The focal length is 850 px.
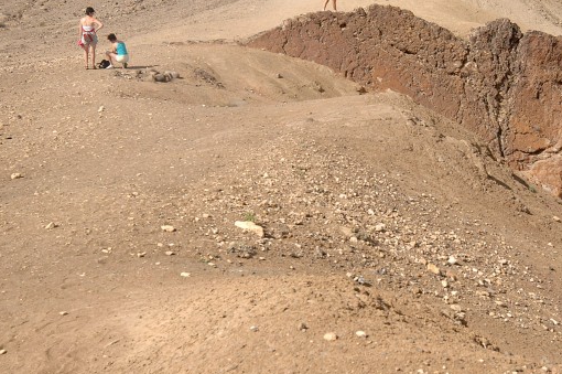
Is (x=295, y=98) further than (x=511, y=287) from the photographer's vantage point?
Yes

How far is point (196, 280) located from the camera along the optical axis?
850cm

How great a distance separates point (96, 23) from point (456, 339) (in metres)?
12.0

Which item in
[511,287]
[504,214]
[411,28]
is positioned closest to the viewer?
[511,287]

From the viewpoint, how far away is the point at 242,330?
23.7 ft

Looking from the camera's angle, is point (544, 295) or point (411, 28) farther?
point (411, 28)

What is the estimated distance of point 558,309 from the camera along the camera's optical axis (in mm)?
8973

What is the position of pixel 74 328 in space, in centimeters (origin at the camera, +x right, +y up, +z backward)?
(-182, -127, -780)

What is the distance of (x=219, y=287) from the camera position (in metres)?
8.14

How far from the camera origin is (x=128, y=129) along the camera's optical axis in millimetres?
13320

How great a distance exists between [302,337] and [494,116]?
10.4 metres

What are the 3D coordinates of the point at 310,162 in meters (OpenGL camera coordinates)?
(0.40, 0.31, -11.24)

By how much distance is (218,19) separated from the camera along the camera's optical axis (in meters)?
24.6

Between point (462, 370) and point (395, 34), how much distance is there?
11.5 metres

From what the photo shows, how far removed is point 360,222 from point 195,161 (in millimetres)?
2657

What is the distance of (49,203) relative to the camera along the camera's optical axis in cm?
1061

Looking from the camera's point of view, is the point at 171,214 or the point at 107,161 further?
the point at 107,161

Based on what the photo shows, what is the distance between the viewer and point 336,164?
1130cm

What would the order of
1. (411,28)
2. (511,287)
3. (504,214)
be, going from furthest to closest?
1. (411,28)
2. (504,214)
3. (511,287)

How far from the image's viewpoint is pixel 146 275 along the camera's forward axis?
8.75 meters

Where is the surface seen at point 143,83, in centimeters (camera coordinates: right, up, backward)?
(-241, 184, -1570)

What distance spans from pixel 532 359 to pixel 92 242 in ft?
16.0

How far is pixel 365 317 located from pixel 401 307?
61 centimetres
